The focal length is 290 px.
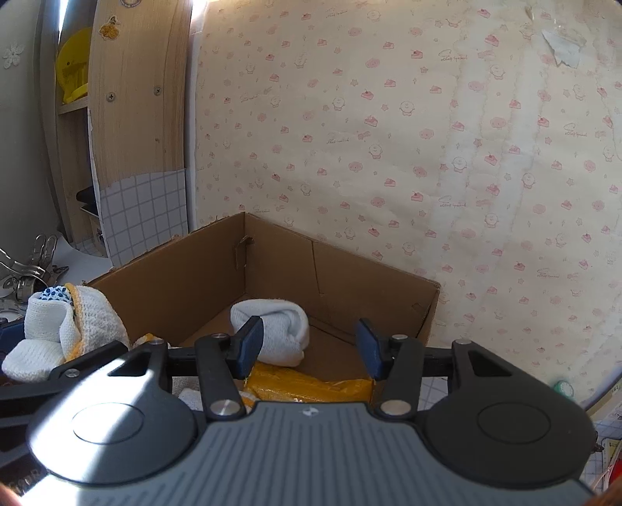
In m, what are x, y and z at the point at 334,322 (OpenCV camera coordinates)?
(0.024, 0.075, 0.315)

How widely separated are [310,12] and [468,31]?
140mm

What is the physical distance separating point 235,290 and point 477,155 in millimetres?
296

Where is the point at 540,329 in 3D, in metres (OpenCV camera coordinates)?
(0.215, 0.070, 0.205)

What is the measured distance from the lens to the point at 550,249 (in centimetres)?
17.8

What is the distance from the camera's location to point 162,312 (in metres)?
0.24

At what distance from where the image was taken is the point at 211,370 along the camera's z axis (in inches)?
2.83

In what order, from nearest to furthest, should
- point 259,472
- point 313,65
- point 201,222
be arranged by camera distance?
1. point 259,472
2. point 313,65
3. point 201,222

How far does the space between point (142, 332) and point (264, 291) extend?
0.16m

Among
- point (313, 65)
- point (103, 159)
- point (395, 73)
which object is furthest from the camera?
point (103, 159)

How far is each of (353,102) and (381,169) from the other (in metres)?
0.06

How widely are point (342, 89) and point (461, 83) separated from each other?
9.9 cm

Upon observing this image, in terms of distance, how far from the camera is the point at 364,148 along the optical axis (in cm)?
22.9

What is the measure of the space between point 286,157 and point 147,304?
187mm

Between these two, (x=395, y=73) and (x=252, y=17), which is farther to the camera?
(x=252, y=17)

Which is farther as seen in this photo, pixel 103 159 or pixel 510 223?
pixel 103 159

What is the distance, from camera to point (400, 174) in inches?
8.78

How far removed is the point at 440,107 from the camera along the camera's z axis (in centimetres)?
18.3

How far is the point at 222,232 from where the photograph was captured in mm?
294

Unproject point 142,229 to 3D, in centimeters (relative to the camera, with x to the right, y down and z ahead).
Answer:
(-21.6, -3.1, 32.3)

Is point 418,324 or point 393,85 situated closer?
point 393,85

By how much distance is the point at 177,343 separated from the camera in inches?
10.76

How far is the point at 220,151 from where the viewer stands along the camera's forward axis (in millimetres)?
308
